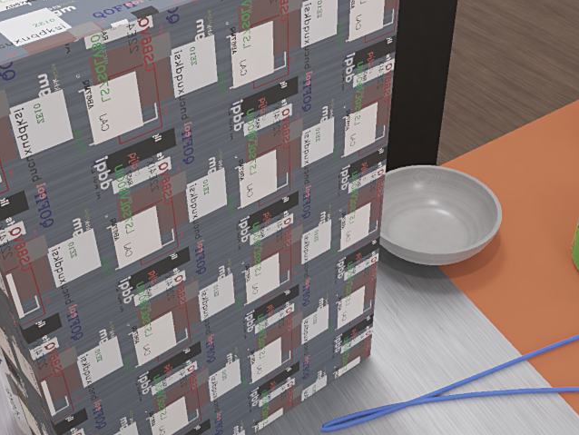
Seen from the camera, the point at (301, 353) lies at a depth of 47.9 cm.
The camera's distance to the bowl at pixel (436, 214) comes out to 63.8 cm.
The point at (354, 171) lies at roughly 42.1 cm from the camera.
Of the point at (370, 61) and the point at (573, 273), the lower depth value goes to the point at (370, 61).
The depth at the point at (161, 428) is 42.7 cm.
